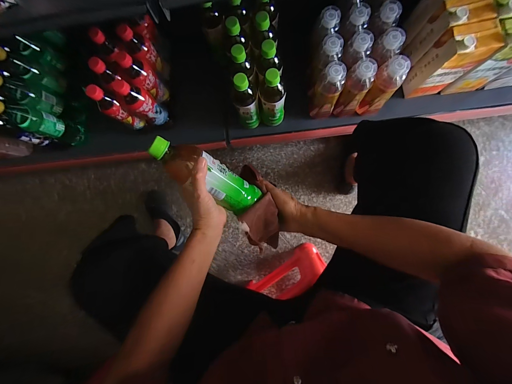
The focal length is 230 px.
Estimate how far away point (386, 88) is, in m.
0.546
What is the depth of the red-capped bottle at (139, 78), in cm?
59.3
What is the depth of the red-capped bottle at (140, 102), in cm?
59.1
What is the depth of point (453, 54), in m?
0.522
